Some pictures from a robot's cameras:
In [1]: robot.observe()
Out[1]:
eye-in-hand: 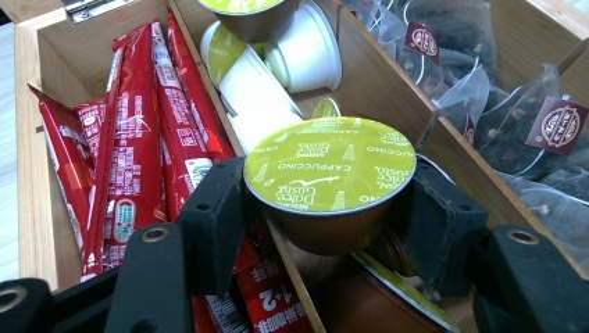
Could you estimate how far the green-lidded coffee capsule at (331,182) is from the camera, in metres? 0.083
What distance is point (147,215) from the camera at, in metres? 0.101
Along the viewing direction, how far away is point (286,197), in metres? 0.080
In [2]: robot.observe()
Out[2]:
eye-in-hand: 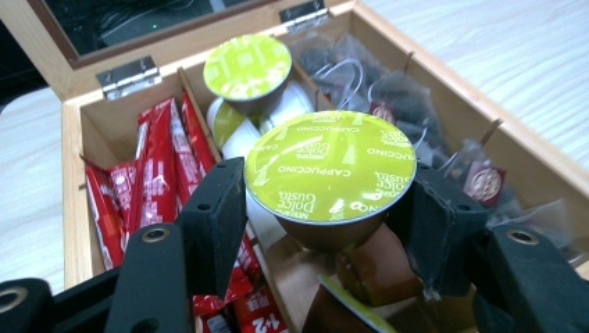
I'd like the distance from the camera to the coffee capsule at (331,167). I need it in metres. 0.090
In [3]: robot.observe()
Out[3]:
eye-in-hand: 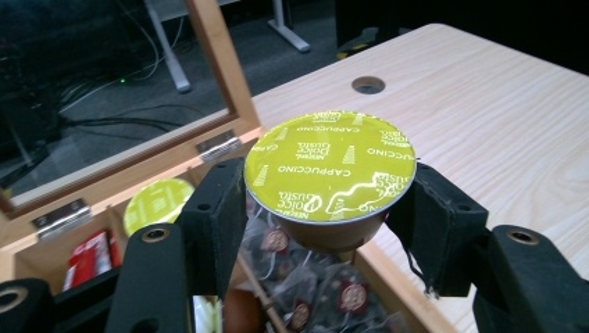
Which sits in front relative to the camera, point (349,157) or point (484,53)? point (349,157)
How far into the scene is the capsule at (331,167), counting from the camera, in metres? 0.091
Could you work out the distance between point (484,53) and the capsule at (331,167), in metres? 0.540
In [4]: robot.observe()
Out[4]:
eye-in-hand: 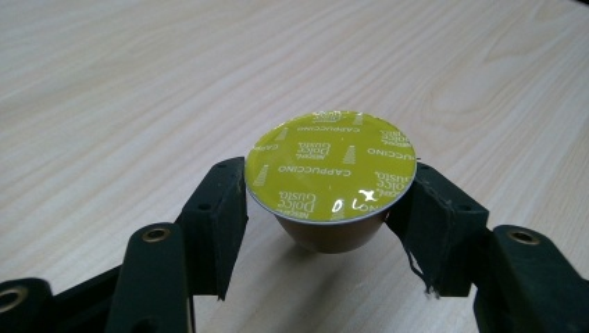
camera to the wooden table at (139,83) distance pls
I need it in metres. 0.186
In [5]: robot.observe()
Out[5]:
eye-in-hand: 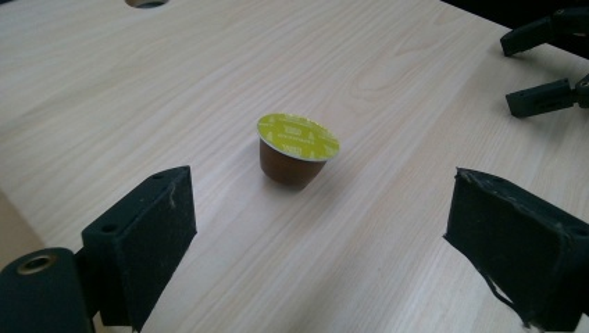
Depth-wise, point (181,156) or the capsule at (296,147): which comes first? capsule at (296,147)
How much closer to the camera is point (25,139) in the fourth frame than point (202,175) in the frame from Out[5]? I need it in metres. 0.048
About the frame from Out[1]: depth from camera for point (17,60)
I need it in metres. 0.144
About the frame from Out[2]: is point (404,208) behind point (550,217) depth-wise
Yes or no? No.
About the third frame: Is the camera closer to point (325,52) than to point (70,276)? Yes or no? No.
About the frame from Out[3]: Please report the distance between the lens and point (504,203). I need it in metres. 0.301
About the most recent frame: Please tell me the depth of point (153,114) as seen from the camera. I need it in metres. 0.236
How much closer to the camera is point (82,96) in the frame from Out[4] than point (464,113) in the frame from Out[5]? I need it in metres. 0.087
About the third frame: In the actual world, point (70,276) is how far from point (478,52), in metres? 0.608
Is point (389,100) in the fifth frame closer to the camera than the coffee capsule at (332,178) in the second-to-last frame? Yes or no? No.
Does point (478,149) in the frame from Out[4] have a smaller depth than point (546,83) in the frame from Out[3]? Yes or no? Yes.
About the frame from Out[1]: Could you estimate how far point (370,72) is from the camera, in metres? 0.136
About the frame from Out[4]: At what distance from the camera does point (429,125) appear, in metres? 0.178
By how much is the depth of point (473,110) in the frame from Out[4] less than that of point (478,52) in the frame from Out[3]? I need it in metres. 0.312
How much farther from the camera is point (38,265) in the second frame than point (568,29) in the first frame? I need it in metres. 0.093
